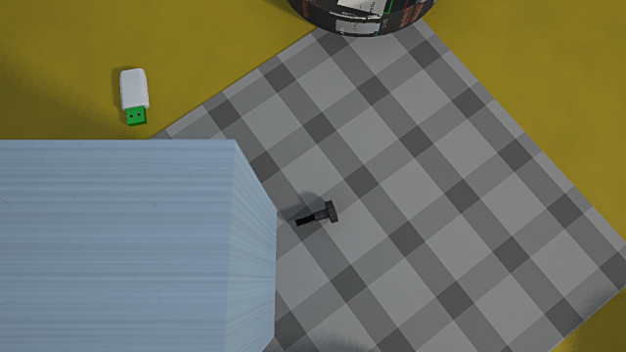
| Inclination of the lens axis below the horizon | 76° |
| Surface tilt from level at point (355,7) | 0° |
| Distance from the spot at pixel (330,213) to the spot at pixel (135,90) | 16.0 centimetres |
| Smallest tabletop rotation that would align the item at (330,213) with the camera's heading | 75° |
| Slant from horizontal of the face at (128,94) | 1° |
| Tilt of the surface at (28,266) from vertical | 90° |
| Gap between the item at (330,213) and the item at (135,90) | 12.3 centimetres |
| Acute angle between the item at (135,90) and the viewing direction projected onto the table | 8° |
